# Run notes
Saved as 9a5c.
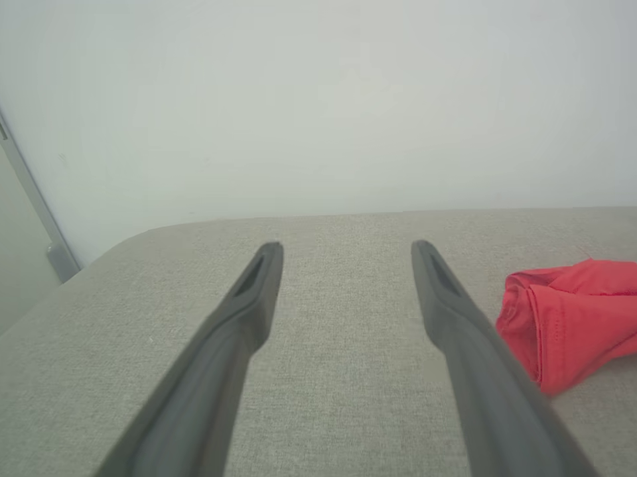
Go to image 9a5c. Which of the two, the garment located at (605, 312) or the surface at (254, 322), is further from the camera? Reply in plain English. As for the garment located at (605, 312) and the surface at (254, 322), the farther away is the garment located at (605, 312).
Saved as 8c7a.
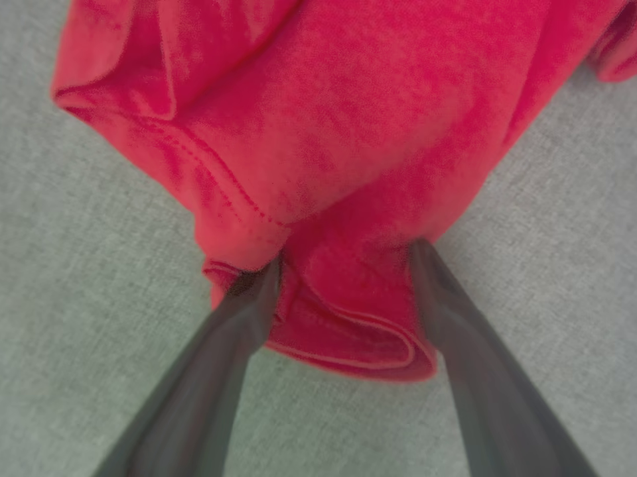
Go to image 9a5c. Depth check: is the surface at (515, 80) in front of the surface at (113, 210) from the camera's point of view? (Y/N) Y
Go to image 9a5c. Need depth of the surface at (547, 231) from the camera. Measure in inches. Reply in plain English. The surface at (547, 231) appears at a camera distance of 14.4 inches.
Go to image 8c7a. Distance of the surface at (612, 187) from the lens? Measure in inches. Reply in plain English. The z-distance from the camera to the surface at (612, 187) is 3.2 inches.
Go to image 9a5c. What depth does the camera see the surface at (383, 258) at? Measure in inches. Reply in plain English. Measured from the camera, the surface at (383, 258) is 14.2 inches away.
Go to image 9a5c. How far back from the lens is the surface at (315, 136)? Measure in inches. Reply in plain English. The distance between the lens and the surface at (315, 136) is 24.6 inches.
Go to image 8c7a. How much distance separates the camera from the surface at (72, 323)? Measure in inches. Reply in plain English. The camera is separated from the surface at (72, 323) by 4.0 inches.
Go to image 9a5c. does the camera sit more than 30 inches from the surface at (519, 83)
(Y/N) N
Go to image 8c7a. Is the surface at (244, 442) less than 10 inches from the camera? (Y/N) Y
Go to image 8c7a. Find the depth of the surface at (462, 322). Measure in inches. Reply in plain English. The picture puts the surface at (462, 322) at a depth of 2.7 inches.
